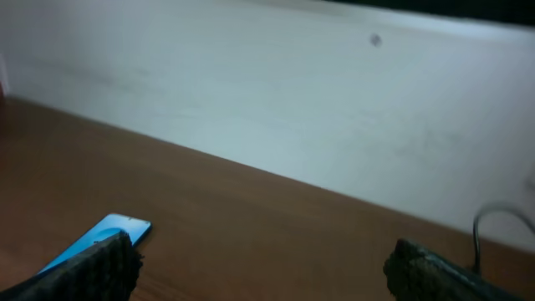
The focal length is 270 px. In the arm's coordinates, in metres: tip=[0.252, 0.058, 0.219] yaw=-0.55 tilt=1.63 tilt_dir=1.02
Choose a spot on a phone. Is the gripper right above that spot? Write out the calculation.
Phone: pixel (118, 222)
Where the gripper would land: below the image
Error right in the image ~ -0.191 m
Error up in the image ~ 0.266 m
Image right, in the arm's axes = (cos(yaw), sin(yaw)) = (cos(-0.55), sin(-0.55)) = (0.853, -0.523)
Image up, in the arm's axes = (-sin(yaw), cos(yaw)) = (0.523, 0.853)
Move = error right * image right + error up * image up = -0.191 * (0.853, -0.523) + 0.266 * (0.523, 0.853) = (-0.024, 0.327) m
Goal = tip + move = (0.252, 0.058) + (-0.024, 0.327) = (0.228, 0.385) m
Distance to move = sqrt((-0.024)**2 + 0.327**2) = 0.328 m
Lined up (within 0.02 m)? 0.328 >= 0.02, so no
